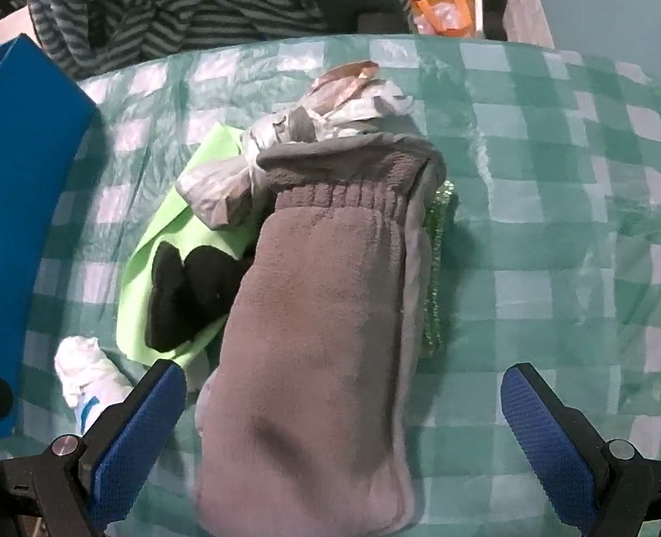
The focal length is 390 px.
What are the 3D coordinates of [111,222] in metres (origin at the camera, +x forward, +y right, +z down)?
(0.251, -0.161, -0.033)

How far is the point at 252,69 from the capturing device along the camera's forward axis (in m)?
0.265

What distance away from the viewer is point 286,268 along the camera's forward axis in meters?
0.147

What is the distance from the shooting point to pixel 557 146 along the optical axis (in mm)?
218

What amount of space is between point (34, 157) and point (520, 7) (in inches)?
40.06

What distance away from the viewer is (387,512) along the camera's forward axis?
0.168 metres

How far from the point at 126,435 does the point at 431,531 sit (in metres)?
0.182

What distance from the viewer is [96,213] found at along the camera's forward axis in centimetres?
25.5

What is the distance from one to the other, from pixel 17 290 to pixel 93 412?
146 millimetres

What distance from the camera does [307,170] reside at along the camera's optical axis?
0.497 feet

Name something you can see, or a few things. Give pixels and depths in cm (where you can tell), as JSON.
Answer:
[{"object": "dark sock", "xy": [188, 291], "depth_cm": 18.6}, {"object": "lime green cloth", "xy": [172, 235]}, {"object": "knotted grey plastic bag", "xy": [245, 165], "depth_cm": 19.7}, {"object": "green sparkly sponge", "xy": [432, 283]}, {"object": "grey fleece mitten", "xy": [320, 354], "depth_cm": 14.2}]

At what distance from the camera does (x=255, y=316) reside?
0.483 ft

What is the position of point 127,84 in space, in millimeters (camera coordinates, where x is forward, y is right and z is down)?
(283, -183, -162)

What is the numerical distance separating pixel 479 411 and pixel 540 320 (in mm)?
62

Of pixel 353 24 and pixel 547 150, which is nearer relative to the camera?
pixel 547 150

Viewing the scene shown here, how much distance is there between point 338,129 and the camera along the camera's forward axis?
207mm

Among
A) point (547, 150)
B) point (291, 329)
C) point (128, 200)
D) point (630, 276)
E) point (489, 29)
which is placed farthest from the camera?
point (489, 29)

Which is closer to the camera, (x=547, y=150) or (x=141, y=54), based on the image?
(x=547, y=150)
